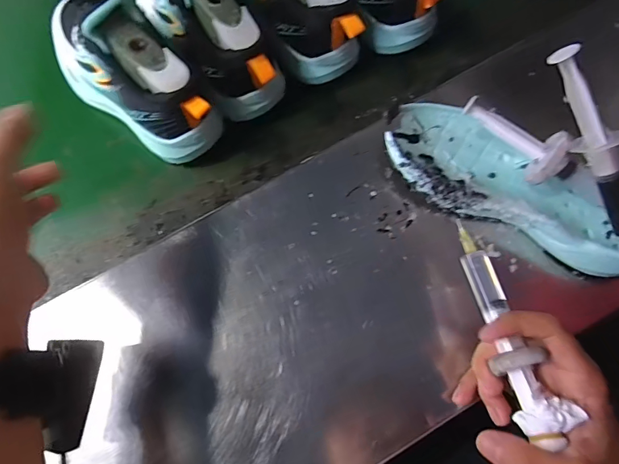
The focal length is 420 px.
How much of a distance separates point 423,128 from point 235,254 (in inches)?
7.42

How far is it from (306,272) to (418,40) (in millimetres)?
253

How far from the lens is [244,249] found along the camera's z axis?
343 mm

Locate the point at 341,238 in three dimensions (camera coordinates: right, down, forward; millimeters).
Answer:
(27, 6, 344)

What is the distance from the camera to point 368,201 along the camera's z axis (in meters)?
0.356

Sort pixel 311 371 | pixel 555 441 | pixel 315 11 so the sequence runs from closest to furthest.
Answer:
pixel 555 441
pixel 311 371
pixel 315 11

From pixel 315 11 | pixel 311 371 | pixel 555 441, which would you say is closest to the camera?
pixel 555 441

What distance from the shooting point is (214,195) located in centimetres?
39.0

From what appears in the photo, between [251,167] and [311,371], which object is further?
[251,167]

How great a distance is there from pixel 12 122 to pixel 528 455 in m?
0.337

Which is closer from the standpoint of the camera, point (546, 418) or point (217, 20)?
point (546, 418)

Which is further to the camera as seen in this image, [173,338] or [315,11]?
[315,11]

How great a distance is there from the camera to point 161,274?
1.117ft

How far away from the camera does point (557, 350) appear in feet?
0.777

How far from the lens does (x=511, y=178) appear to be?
33.7cm

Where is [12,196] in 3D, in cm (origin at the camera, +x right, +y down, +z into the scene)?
(-16.3, -1.9, 22.9)

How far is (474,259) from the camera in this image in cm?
27.9

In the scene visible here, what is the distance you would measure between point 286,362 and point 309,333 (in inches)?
1.11

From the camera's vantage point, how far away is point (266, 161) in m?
0.398

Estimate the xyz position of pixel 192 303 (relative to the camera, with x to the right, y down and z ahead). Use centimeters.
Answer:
(-9.4, 5.8, 33.1)

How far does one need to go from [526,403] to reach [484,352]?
3.7cm

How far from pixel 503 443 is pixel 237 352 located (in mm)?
188

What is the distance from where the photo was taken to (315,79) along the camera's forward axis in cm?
40.9
